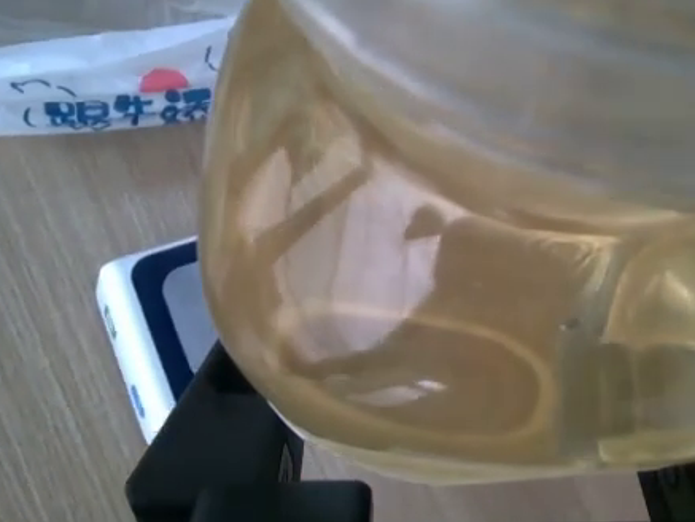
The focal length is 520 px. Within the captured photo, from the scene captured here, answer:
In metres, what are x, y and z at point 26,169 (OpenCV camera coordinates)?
(-0.191, -0.055, 0.333)

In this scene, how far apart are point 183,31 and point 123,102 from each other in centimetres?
5.6

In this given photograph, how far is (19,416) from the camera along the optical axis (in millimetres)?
288

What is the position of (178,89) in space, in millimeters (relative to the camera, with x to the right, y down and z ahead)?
(-100, -103, 325)

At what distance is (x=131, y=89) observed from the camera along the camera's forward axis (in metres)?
0.312

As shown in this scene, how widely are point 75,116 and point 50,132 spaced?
19 mm

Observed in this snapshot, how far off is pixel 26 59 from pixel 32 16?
0.112 m

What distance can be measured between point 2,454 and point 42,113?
18.2 cm

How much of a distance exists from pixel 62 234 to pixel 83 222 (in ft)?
0.044

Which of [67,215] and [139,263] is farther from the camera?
[67,215]

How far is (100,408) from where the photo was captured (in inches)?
11.86

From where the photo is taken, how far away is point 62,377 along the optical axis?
0.301 m

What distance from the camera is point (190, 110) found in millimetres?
346

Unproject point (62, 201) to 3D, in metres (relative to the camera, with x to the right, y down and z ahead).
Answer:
(-0.171, -0.036, 0.334)

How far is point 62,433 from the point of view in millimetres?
291

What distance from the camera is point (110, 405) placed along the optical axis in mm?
303

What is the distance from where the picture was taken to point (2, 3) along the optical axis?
0.360 metres

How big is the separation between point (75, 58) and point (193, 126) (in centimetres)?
10.3

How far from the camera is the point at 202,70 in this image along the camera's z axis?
311 millimetres
